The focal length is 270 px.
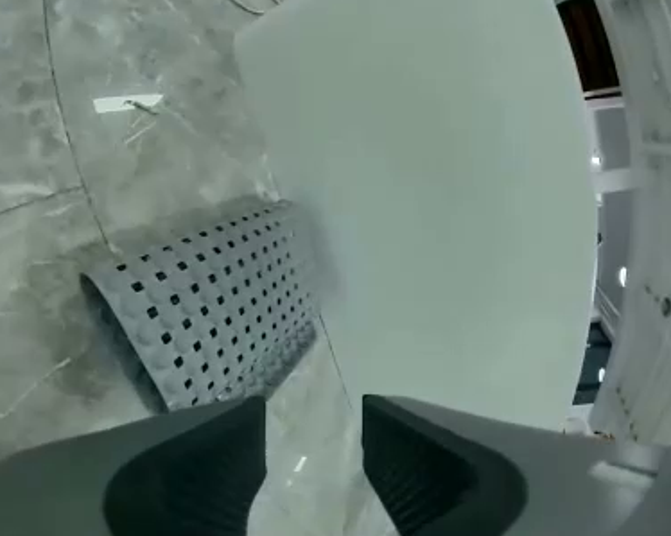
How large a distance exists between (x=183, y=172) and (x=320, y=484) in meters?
0.77

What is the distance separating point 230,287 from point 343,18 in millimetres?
489

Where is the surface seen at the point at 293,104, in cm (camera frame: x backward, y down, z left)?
(-47.7, -31.8, 8.0)

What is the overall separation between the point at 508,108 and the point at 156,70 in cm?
54.7

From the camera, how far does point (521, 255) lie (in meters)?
0.43

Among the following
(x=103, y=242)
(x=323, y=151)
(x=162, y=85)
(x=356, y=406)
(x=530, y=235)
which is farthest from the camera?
(x=356, y=406)

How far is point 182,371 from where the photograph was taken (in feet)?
0.83

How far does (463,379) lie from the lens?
58.9 centimetres

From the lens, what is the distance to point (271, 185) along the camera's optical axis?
54.4 centimetres

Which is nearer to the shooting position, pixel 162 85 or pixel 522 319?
pixel 162 85

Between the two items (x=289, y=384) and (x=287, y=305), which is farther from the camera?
(x=289, y=384)

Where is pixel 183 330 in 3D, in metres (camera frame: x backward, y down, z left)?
(-0.263, 0.068, 0.162)

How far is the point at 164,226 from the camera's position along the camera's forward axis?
328mm

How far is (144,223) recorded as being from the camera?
30.2cm

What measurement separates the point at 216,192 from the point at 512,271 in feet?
1.76

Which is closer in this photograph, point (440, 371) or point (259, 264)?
point (259, 264)

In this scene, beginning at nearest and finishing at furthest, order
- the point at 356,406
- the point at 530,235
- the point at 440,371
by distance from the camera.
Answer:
the point at 530,235 → the point at 440,371 → the point at 356,406

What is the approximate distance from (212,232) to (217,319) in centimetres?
11.9

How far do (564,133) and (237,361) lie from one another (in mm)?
590

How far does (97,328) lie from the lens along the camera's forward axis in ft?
0.78

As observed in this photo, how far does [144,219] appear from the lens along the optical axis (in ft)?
0.99

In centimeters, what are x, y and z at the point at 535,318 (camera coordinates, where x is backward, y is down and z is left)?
(-46.6, 9.8, -39.5)

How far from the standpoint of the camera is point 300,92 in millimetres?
461
